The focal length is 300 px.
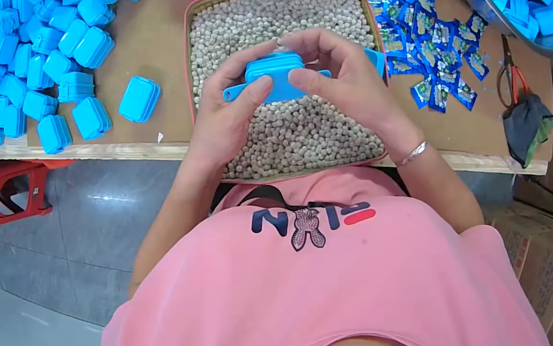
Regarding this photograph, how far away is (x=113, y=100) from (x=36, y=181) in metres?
1.05

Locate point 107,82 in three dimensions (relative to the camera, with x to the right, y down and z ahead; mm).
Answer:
(-268, -145, 402)

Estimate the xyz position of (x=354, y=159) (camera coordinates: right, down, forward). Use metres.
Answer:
(0.102, -0.018, 0.379)

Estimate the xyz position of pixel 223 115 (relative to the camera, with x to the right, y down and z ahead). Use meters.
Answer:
(-0.051, -0.055, 0.278)

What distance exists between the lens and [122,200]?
118.2cm

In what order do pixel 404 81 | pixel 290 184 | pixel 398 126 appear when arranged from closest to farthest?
1. pixel 398 126
2. pixel 290 184
3. pixel 404 81

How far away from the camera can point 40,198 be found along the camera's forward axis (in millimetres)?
1050

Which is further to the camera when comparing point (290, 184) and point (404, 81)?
point (404, 81)

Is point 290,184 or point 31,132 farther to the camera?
point 31,132

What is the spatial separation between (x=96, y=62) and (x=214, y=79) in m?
0.25

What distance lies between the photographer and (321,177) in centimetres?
33.9

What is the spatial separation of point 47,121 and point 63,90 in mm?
75

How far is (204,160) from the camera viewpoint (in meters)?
0.30

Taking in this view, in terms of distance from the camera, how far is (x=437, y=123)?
1.347 feet

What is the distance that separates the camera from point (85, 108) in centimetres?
36.6

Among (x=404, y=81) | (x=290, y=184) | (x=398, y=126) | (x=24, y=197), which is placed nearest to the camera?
(x=398, y=126)

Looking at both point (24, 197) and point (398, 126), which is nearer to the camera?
point (398, 126)

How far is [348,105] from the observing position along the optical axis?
10.70 inches

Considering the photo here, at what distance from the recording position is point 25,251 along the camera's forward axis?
4.026 ft

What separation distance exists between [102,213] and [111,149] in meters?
0.98

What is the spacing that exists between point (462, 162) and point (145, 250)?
0.50m

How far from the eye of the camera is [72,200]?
3.906 ft

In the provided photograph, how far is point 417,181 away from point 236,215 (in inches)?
8.17
